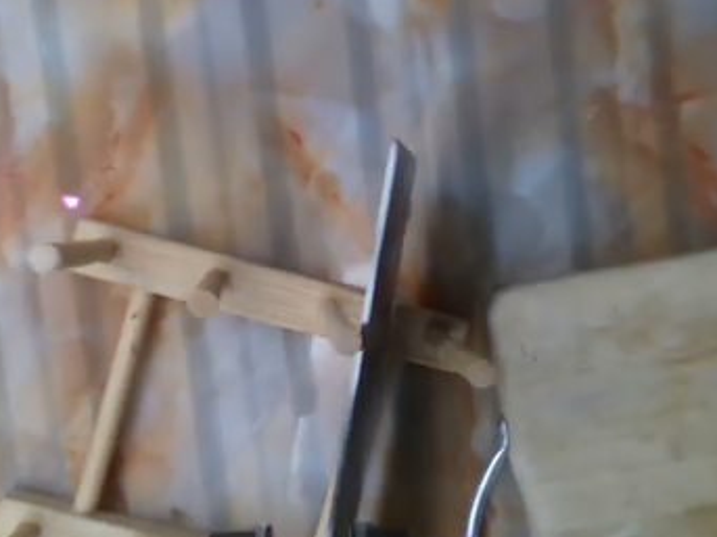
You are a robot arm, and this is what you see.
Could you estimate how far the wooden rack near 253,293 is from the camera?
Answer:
About 14.2 in
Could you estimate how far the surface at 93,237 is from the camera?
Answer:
About 13.8 in
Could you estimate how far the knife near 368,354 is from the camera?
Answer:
About 11.7 in
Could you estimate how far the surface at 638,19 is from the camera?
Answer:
About 15.0 in
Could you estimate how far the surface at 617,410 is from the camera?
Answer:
About 14.6 in
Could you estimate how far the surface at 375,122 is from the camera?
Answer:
About 14.7 in
